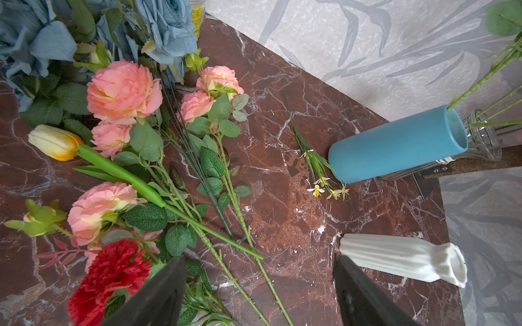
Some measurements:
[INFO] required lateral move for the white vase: right
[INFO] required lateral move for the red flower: left
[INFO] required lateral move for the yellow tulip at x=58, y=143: left
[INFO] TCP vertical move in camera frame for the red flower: down
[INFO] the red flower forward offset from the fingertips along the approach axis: 4.2 cm
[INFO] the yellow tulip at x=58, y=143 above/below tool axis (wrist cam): up: 1.3 cm
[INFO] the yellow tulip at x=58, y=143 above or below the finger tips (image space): above
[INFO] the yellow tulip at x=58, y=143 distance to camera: 20.6 cm
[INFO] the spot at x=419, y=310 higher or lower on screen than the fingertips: lower
